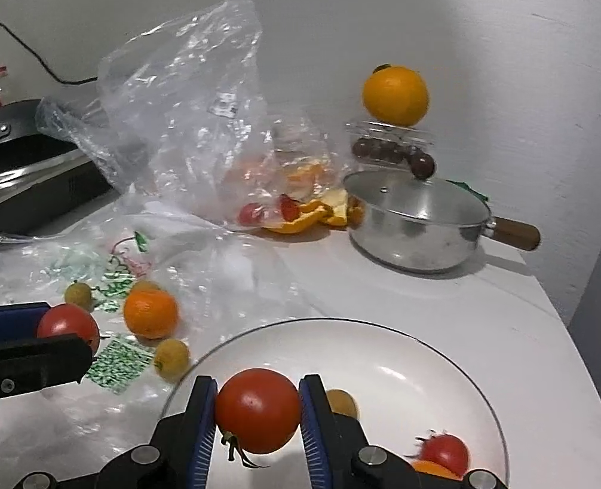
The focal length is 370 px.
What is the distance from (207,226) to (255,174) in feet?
0.35

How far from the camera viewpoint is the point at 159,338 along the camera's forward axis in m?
0.24

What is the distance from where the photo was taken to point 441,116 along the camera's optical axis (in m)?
0.58

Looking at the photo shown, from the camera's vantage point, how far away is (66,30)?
1.933ft

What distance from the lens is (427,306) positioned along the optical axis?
30.9 centimetres

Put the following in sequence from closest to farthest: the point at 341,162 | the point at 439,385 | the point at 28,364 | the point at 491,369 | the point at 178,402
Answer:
the point at 28,364 → the point at 178,402 → the point at 439,385 → the point at 491,369 → the point at 341,162

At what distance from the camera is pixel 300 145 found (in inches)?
18.48

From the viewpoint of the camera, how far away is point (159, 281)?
10.95 inches

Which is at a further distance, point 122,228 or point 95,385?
point 122,228

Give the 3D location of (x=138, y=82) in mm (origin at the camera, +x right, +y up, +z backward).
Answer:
(-164, 177, -338)

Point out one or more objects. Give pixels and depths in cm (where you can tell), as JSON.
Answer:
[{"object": "cooker", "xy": [12, 178], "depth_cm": 35.6}, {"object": "orange", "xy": [396, 96], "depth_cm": 46.1}, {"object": "crumpled clear bag", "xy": [190, 96]}, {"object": "lidded steel pot", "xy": [417, 226], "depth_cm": 32.7}, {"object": "longan", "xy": [340, 403]}, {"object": "small tomato", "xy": [444, 451], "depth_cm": 14.7}]

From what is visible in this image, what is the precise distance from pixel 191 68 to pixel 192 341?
0.29 metres

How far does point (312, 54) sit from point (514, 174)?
41.1 centimetres

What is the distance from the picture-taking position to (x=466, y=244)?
1.101 ft

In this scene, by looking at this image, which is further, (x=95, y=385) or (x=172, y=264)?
(x=172, y=264)

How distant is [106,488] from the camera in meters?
0.05

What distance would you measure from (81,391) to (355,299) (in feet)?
0.74

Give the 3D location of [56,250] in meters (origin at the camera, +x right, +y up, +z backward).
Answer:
(-0.241, 0.001, -0.309)
